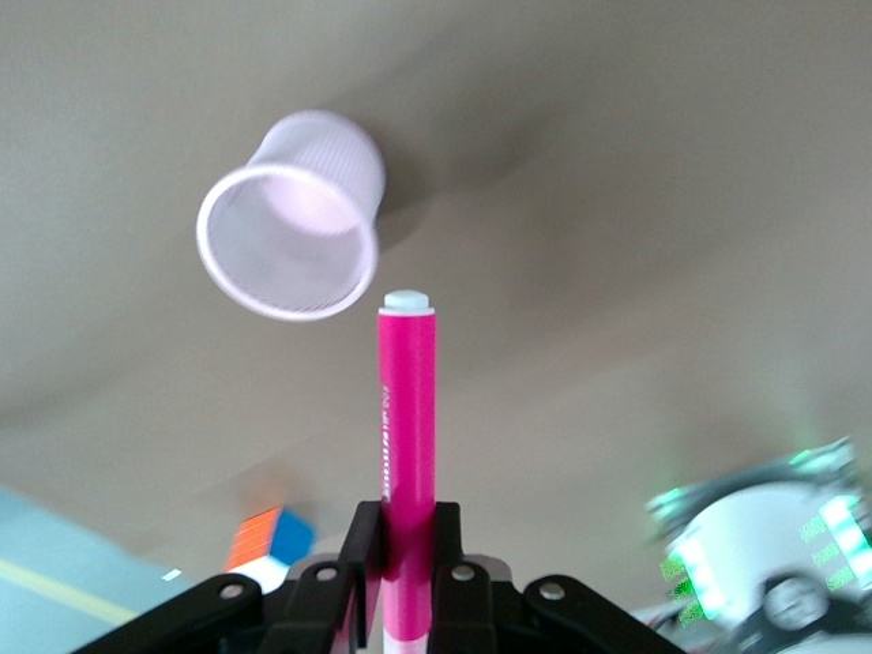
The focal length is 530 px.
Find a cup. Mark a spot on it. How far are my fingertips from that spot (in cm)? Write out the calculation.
Where the fingertips would meet: pixel (407, 532), depth ≈ 16.4 cm
Cup: pixel (286, 224), depth ≈ 35.3 cm
Ahead = object depth - fingertip depth = 35.3 - 16.4 = 18.9 cm
Right of the fingertips ≈ -9.2 cm
Down from the fingertips ≈ -13.5 cm
Straight-line distance = sqrt(ahead^2 + right^2 + down^2) = sqrt(18.9^2 + (-9.2)^2 + (-13.5)^2) = 25.0 cm
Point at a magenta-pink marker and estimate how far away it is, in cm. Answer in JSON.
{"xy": [406, 316], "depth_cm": 13.1}
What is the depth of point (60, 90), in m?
0.31
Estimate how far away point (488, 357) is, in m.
0.44
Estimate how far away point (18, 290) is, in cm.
39.9
